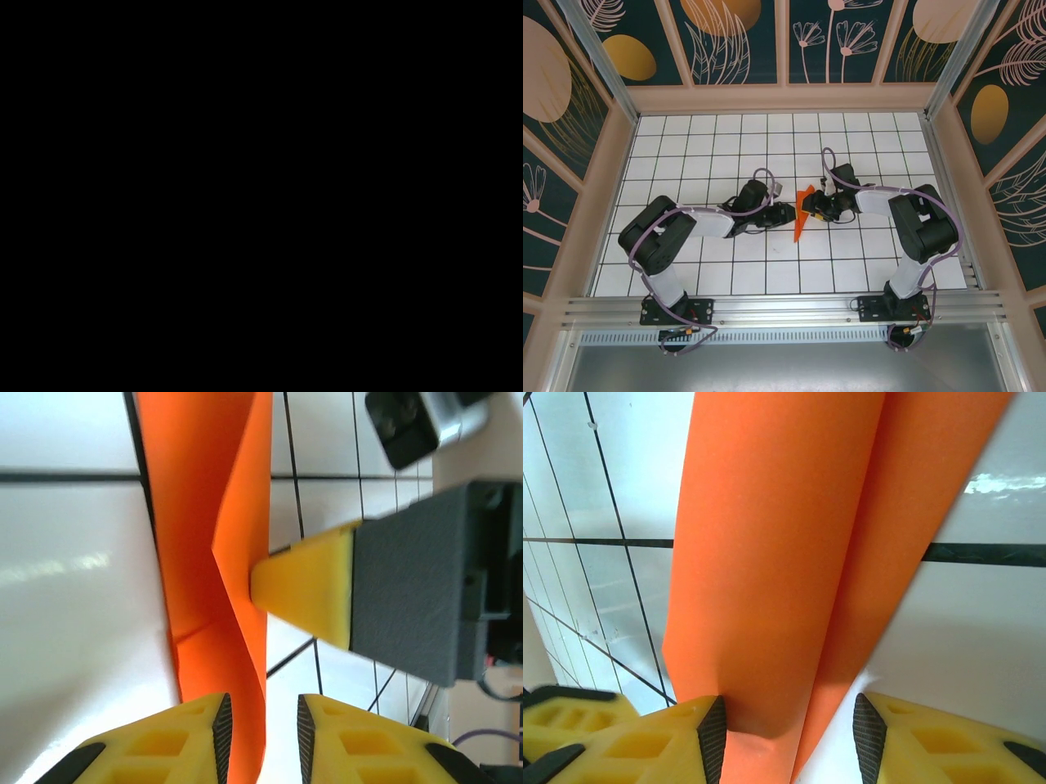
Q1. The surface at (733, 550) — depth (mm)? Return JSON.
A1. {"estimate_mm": 78}

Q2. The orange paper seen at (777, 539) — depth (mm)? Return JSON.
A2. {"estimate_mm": 72}

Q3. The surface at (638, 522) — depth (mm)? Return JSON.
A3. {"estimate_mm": 158}

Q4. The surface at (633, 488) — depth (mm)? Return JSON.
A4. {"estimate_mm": 151}

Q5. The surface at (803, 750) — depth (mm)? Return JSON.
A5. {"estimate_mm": 109}

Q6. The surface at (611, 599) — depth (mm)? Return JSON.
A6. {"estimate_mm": 225}

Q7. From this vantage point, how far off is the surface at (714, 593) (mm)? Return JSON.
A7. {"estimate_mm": 85}

